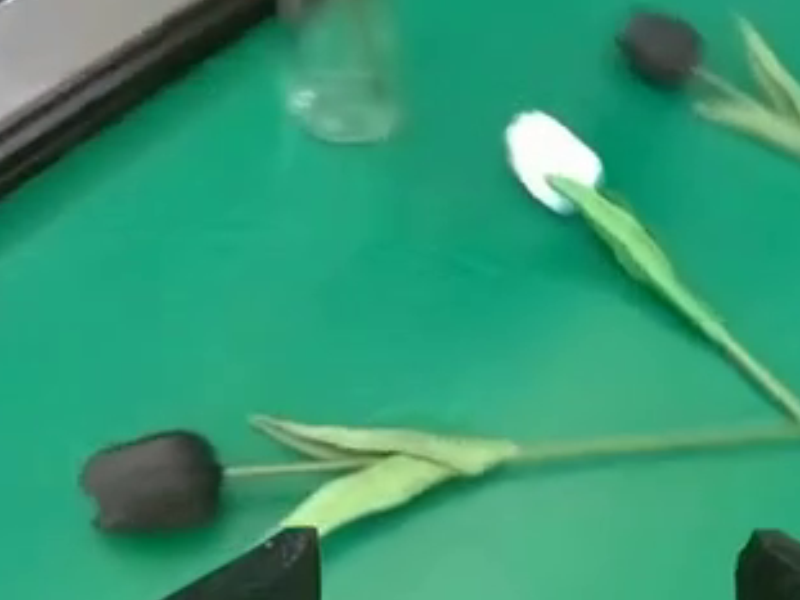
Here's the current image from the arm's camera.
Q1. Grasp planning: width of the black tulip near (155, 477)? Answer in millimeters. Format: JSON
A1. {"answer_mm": 47}

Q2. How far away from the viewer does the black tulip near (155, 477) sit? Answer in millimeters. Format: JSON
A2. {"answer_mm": 293}

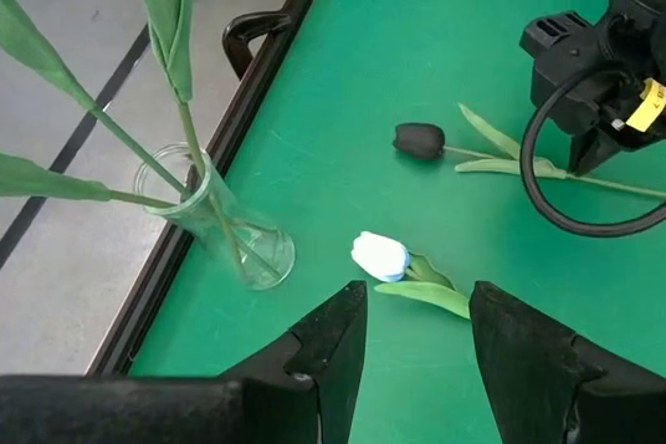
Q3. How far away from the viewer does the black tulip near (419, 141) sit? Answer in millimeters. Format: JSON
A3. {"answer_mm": 375}

